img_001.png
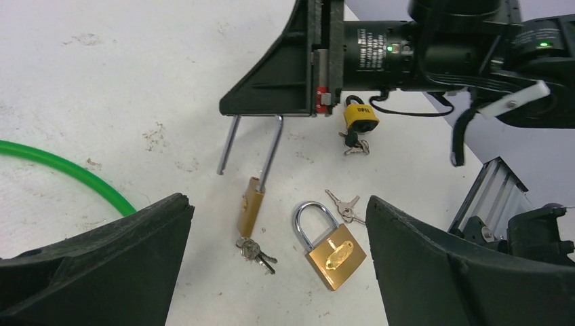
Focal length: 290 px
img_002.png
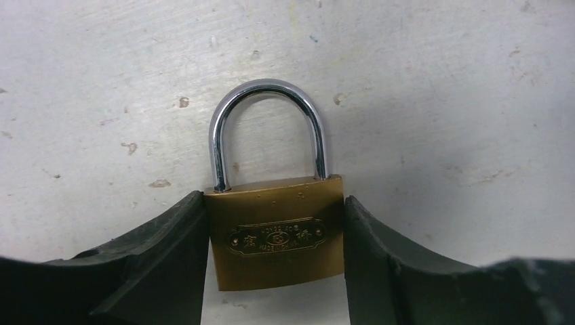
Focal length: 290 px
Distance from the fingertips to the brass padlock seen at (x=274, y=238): 2.2 cm.
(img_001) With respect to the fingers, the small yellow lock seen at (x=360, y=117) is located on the right.
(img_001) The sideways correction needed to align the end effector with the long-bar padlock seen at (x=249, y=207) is 3.4 cm left.
